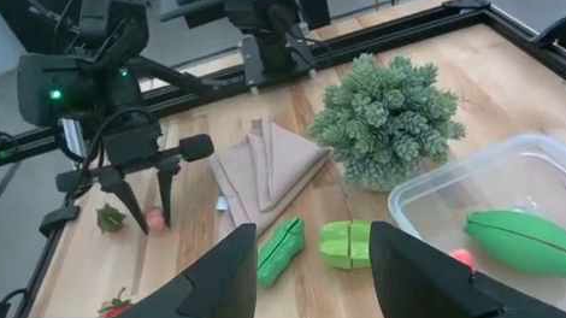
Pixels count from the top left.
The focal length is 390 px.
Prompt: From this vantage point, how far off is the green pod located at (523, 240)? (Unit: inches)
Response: approximately 12.6 inches

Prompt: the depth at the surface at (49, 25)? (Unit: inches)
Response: approximately 24.0 inches

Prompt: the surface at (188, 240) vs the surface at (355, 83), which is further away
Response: the surface at (188, 240)

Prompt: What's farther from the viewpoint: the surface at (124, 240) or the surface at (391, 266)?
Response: the surface at (124, 240)

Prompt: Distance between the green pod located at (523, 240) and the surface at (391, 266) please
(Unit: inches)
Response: approximately 11.5 inches

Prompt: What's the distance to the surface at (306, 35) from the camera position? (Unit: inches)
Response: approximately 32.3 inches

